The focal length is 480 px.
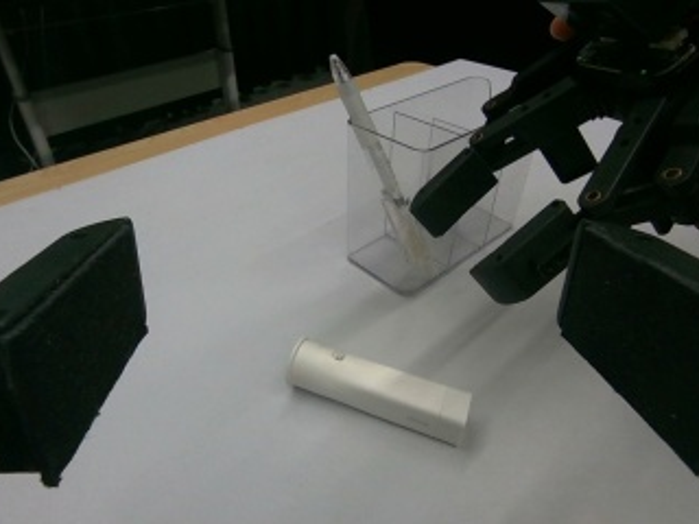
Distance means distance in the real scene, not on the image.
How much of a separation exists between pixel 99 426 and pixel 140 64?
216.7cm

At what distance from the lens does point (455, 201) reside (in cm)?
23.9

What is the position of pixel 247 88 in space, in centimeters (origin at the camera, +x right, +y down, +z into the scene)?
(-55.8, -94.9, 255.6)

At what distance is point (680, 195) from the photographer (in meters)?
0.16

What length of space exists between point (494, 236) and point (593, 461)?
17.6 centimetres

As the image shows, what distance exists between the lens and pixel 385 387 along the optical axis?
9.12 inches

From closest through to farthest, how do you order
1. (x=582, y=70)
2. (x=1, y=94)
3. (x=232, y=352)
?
(x=582, y=70)
(x=232, y=352)
(x=1, y=94)

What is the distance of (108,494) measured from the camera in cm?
20.4

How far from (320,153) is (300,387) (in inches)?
11.70

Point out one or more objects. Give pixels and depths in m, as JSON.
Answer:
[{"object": "pen", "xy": [368, 132], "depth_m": 0.272}]

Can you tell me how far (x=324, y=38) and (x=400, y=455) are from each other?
288.5 centimetres

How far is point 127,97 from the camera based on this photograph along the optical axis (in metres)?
1.72

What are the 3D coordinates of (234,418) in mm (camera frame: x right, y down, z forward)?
(-59, 80, 238)

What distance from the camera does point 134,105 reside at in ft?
5.76

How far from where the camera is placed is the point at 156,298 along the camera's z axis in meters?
0.31

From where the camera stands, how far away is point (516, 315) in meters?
0.30

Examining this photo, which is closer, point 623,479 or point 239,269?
point 623,479
